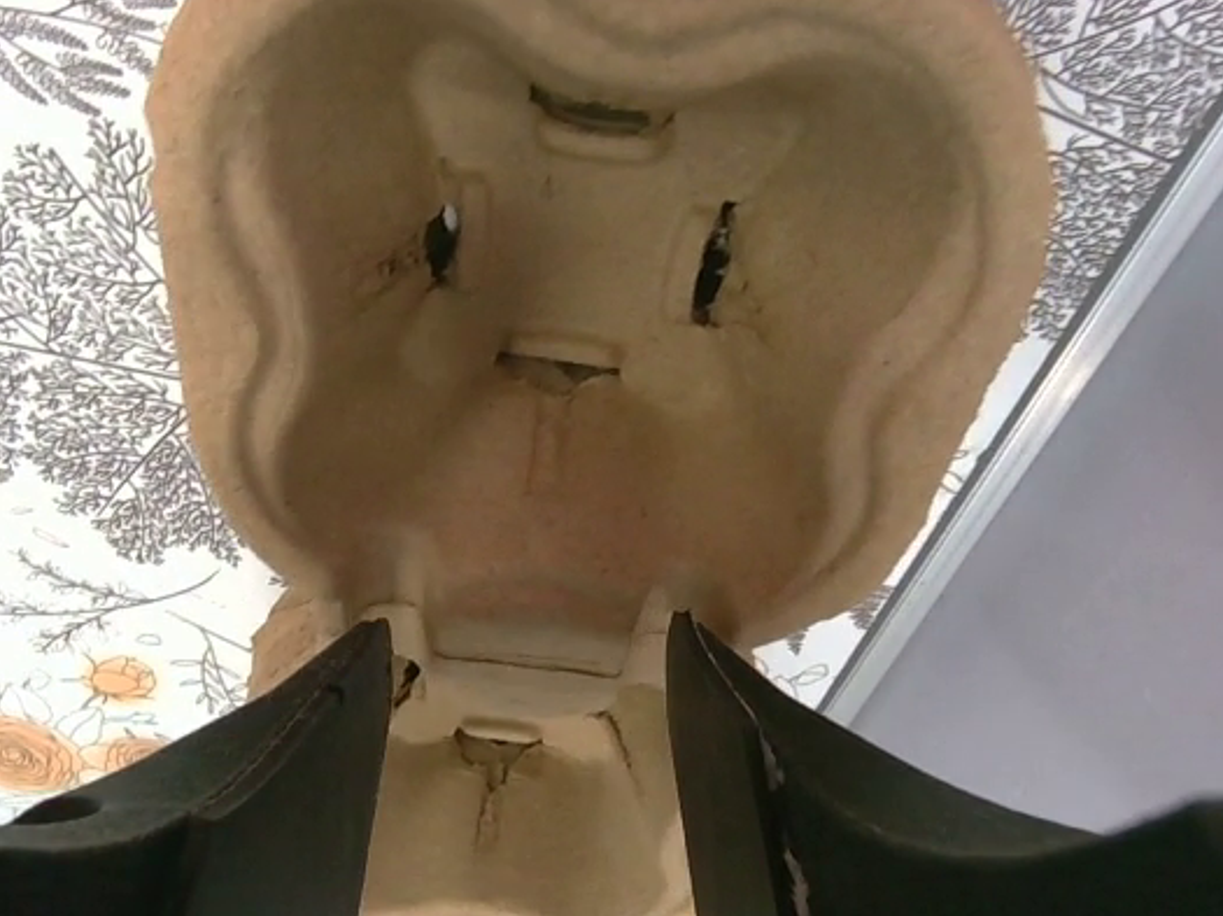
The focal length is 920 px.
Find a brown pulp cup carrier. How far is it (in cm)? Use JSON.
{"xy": [599, 278], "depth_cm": 15.4}
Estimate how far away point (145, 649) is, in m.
0.253
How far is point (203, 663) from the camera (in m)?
0.256
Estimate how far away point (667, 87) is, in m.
0.095
